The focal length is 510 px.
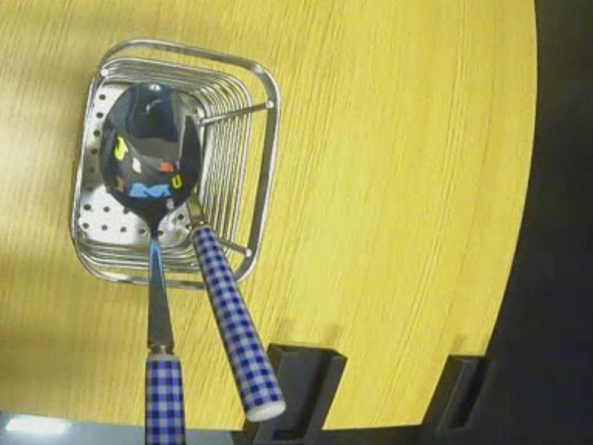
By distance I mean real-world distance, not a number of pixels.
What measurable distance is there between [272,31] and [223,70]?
4.7 cm

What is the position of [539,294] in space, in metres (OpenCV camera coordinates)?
(0.251, 0.075, 0.468)

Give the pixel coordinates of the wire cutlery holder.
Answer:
(233, 164)

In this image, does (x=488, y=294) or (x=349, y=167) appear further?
(x=488, y=294)

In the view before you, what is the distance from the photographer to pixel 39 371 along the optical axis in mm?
259

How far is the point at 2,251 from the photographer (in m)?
0.247

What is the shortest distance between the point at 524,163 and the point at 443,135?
105 mm

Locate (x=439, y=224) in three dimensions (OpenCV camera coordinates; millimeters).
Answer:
(111, 0, 382)

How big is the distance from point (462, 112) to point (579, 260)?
0.250 m

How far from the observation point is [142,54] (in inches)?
10.74

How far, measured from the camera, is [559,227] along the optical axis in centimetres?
47.7

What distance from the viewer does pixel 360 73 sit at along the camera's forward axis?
34.0cm

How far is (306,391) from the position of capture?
0.333 m

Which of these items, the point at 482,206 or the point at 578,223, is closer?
the point at 482,206

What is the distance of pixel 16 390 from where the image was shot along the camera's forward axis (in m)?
0.253

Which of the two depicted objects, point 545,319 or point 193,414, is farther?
point 545,319

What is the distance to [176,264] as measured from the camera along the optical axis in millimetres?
271

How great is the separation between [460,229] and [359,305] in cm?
11.3
